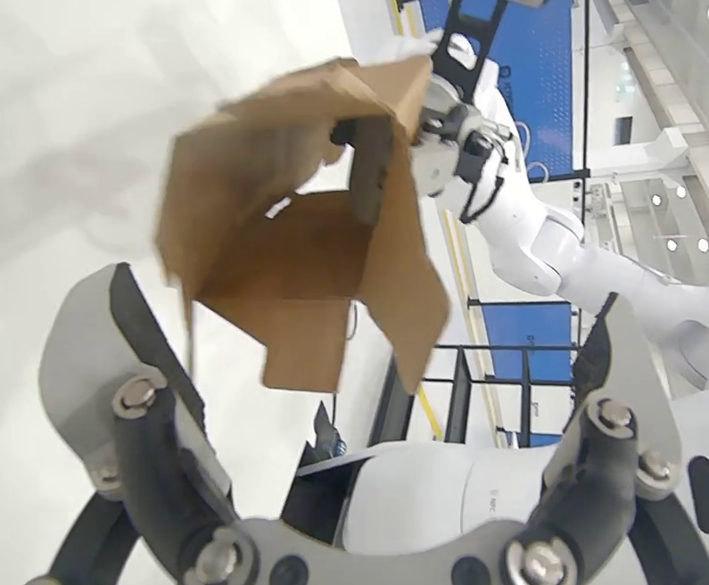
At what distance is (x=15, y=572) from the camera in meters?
0.218

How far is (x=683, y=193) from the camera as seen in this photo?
15.869 ft

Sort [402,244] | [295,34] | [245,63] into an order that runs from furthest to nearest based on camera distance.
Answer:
[295,34] → [245,63] → [402,244]

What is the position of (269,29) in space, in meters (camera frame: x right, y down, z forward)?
(-0.088, -0.270, 0.430)

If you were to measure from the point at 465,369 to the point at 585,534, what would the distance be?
89.18 inches

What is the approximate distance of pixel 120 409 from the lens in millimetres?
78

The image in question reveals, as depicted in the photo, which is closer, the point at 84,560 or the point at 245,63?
the point at 84,560

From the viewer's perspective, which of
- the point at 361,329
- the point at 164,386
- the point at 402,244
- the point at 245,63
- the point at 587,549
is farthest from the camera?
the point at 361,329

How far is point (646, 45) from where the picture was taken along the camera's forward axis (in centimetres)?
509.3

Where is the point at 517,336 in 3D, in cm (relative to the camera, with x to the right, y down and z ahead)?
(155.4, 42.2, 398.1)

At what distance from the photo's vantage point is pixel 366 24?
7.509 feet

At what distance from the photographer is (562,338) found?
12.490 ft

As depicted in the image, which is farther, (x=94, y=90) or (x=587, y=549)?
(x=94, y=90)

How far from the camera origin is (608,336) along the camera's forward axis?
9.9cm

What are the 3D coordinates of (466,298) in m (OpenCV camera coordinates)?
(1.070, 0.056, 4.020)

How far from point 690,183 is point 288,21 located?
6038mm

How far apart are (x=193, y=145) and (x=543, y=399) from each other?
4.416 metres

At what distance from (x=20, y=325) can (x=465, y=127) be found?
252 mm

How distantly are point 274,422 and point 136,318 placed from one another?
37.0cm

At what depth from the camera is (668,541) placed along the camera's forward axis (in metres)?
0.067

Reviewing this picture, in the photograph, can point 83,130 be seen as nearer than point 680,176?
Yes

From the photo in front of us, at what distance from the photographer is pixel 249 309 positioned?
18.3cm

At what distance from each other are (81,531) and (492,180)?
11.75 inches
